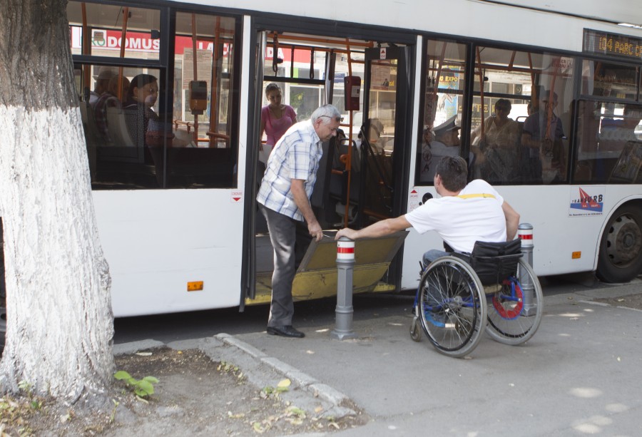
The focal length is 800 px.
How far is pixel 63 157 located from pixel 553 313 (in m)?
5.02

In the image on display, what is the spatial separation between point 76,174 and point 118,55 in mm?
1480

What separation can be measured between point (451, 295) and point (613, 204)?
3.81 meters

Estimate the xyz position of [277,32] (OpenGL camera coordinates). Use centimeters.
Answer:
(-35, 147, -637)

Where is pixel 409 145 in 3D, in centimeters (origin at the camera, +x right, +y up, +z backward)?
(78, 65, -711)

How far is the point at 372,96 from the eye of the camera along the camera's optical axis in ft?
25.5

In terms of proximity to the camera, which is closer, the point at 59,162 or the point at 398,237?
the point at 59,162

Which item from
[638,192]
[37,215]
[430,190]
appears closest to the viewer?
[37,215]

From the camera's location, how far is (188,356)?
18.5ft

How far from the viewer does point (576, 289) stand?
9062 mm

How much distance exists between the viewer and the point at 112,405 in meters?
4.40

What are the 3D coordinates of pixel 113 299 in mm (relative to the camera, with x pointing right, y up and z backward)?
(-1503, -585, -5836)

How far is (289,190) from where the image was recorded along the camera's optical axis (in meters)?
6.21

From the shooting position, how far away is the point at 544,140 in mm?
8133

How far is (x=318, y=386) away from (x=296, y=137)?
201 cm

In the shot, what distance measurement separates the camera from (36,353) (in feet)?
14.4

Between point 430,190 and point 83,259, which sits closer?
point 83,259

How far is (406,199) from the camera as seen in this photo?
713 centimetres

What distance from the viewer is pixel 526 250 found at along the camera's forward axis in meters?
6.95

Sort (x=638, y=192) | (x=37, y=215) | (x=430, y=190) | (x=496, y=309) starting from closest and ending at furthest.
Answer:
(x=37, y=215) < (x=496, y=309) < (x=430, y=190) < (x=638, y=192)

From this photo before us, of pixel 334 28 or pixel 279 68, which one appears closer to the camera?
pixel 334 28

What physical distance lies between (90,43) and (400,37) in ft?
8.85

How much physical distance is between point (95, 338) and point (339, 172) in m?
5.10
